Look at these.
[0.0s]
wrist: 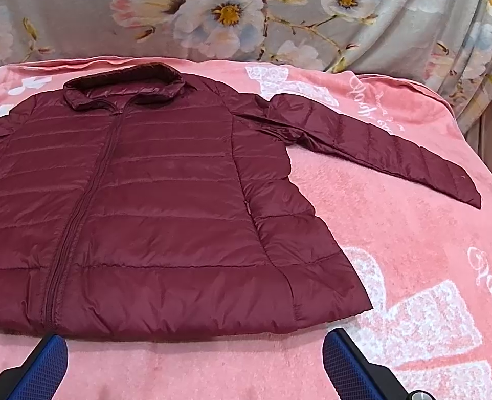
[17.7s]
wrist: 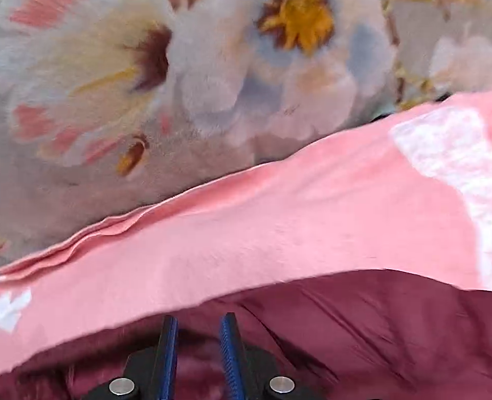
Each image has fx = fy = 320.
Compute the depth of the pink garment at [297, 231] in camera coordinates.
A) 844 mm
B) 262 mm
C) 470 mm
B) 262 mm
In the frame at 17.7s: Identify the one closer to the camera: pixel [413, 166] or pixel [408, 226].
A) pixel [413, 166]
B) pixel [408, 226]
B) pixel [408, 226]
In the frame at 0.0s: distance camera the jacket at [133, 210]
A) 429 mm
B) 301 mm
B) 301 mm
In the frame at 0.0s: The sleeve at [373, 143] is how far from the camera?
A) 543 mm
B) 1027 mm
A) 543 mm
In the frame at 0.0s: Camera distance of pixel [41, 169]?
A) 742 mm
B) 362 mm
B) 362 mm
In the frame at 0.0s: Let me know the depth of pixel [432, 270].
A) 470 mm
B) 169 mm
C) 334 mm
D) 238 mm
C) 334 mm
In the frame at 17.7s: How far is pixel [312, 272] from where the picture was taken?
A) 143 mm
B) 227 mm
B) 227 mm
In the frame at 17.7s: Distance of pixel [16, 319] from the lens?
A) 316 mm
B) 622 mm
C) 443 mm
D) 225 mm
A) 316 mm
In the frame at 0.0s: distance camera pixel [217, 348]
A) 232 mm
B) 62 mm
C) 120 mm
A) 232 mm
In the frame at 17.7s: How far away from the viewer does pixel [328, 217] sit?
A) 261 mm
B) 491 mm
A) 261 mm
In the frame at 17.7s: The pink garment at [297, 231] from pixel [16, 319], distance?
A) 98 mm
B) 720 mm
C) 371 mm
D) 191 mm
C) 371 mm
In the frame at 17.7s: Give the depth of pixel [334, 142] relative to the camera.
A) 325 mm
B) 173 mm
A) 325 mm
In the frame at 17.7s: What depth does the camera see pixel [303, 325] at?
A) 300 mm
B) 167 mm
B) 167 mm
